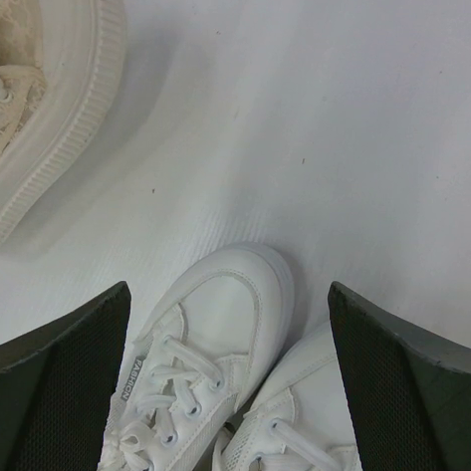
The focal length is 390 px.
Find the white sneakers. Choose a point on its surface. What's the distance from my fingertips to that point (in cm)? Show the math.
Where the fingertips would meet: pixel (227, 291), depth ≈ 14.9 cm
White sneakers: pixel (204, 326), depth ≈ 23.0 cm
Ahead = object depth - fingertip depth = 23.0 - 14.9 = 8.1 cm
Right of the fingertips ≈ -1.4 cm
Down from the fingertips ≈ 3.2 cm
Total distance = sqrt(ahead^2 + right^2 + down^2) = sqrt(8.1^2 + (-1.4)^2 + 3.2^2) = 8.8 cm
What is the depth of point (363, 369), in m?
0.108
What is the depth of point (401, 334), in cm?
9.3
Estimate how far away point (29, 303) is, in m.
0.333
